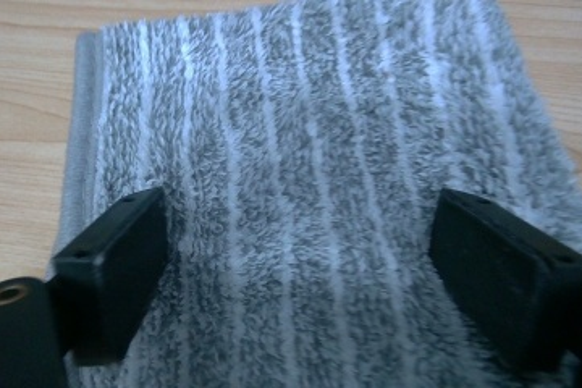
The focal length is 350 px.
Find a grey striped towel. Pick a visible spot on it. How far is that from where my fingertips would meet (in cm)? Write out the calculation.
Where the fingertips would meet: pixel (290, 214), depth: about 11.2 cm
Grey striped towel: pixel (303, 112), depth: about 10.7 cm
Forward = object depth - fingertip depth = 10.7 - 11.2 = -0.5 cm
Right of the fingertips: about 0.3 cm
Down from the fingertips: about -3.1 cm
Total distance = sqrt(forward^2 + right^2 + down^2) = sqrt((-0.5)^2 + 0.3^2 + (-3.1)^2) = 3.2 cm
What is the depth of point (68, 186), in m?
0.101
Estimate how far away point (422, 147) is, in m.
0.097
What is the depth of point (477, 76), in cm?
10.1
